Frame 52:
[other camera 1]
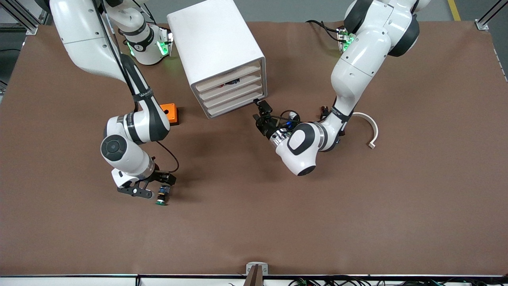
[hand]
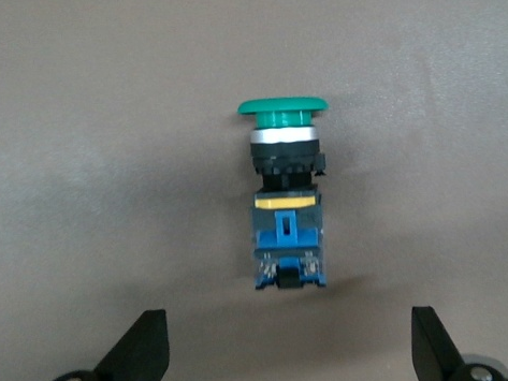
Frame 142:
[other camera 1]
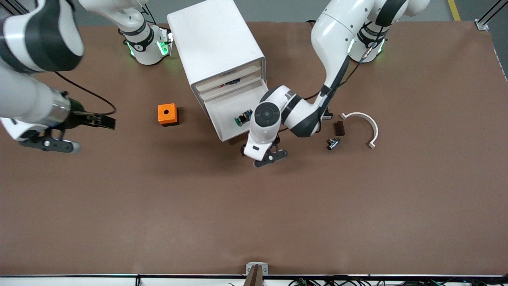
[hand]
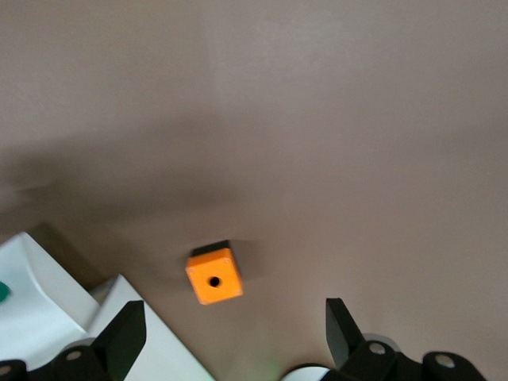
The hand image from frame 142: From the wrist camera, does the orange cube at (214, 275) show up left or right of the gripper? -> Left
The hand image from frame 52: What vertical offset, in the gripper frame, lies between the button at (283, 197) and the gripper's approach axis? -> Up by 4.5 cm
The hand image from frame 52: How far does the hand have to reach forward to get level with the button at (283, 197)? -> 1.4 cm
